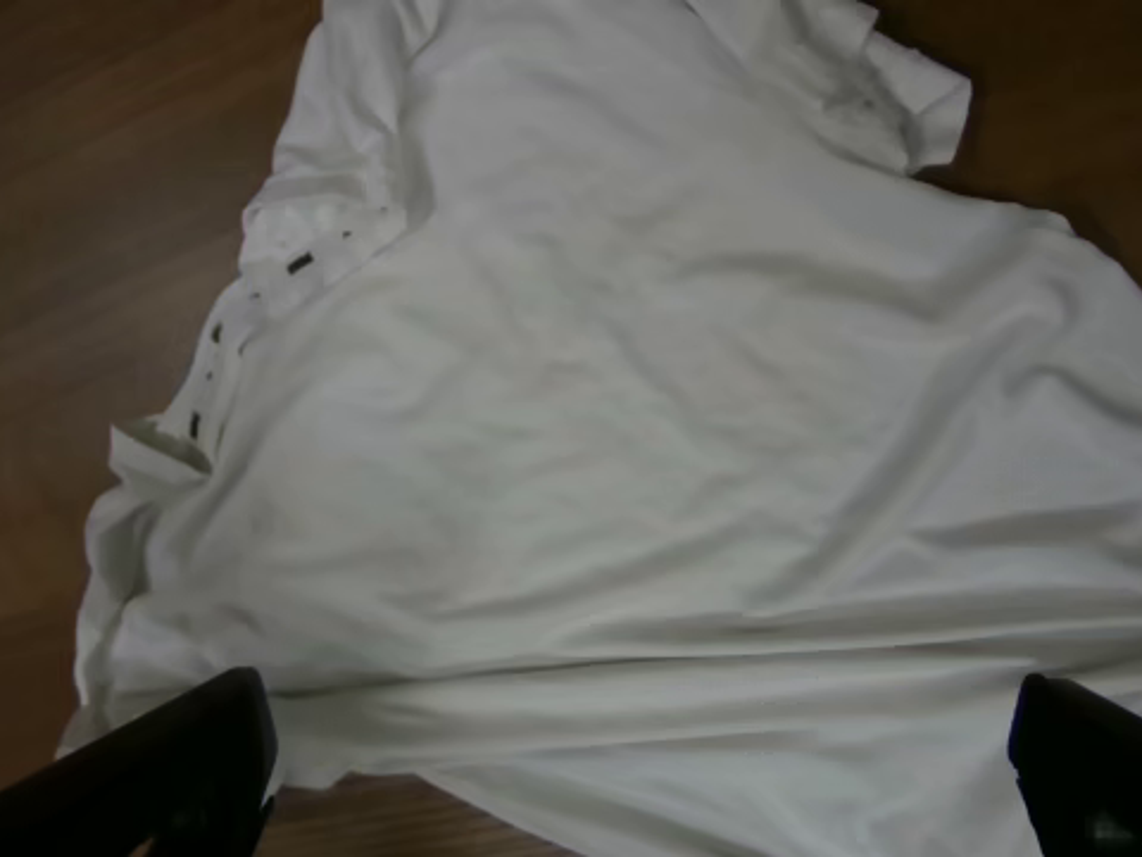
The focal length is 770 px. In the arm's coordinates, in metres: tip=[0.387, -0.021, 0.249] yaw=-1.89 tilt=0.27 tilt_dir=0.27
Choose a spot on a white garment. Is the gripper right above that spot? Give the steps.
White garment: at (700, 448)
Where the gripper would land: (749, 386)
Offset right in the picture: about -0.022 m
Offset up in the picture: about -0.030 m
Picture right, in the arm's axes = (cos(yaw), sin(yaw)) = (cos(-1.89), sin(-1.89)) = (-0.314, -0.949)
Picture up, in the arm's axes = (-sin(yaw), cos(yaw)) = (0.949, -0.314)
Move = offset right * picture right + offset up * picture up = -0.022 * (-0.314, -0.949) + (-0.030) * (0.949, -0.314) = (-0.022, 0.030) m
New position = tip + move = (0.387, -0.021) + (-0.022, 0.030) = (0.365, 0.009) m
Distance to move = sqrt((-0.022)^2 + 0.030^2) = 0.037 m
Lined up (within 0.02 m)? 0.037 >= 0.02, so no
